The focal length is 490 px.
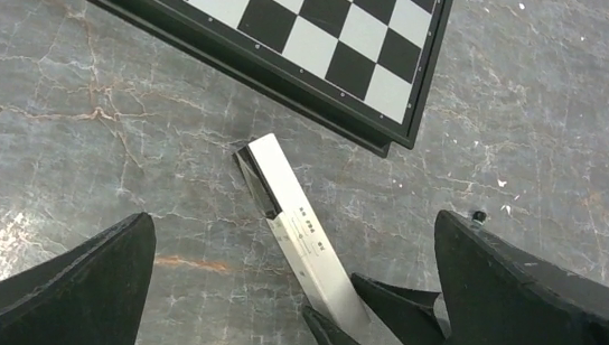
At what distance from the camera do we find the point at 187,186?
0.329 metres

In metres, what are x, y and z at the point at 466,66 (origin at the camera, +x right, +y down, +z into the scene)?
(0.155, -0.102, 0.463)

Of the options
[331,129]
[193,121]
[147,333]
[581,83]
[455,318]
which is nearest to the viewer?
[455,318]

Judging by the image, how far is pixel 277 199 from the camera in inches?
12.84

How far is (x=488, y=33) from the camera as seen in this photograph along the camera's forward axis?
0.486 metres

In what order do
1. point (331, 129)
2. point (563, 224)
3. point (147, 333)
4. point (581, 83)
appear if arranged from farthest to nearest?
point (581, 83), point (563, 224), point (331, 129), point (147, 333)

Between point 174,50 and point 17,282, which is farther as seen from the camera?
point 174,50

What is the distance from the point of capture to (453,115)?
446mm

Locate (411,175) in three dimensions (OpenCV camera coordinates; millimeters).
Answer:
(91, 2, 414)

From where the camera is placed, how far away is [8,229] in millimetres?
279

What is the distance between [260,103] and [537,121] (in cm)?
30.4

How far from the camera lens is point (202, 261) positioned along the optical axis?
0.325 meters

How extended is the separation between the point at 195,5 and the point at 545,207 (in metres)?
0.381

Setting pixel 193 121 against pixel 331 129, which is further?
pixel 331 129

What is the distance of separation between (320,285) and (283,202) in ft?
0.201

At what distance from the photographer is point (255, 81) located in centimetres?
35.6

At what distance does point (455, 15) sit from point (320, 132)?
0.201 m

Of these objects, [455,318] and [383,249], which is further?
[383,249]

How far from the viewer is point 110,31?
1.059 ft

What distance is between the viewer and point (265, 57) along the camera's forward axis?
329mm

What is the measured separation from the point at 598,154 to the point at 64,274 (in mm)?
574

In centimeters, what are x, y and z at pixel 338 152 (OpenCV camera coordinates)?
(2.7, -1.6, 38.6)

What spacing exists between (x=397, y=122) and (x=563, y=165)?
240 millimetres
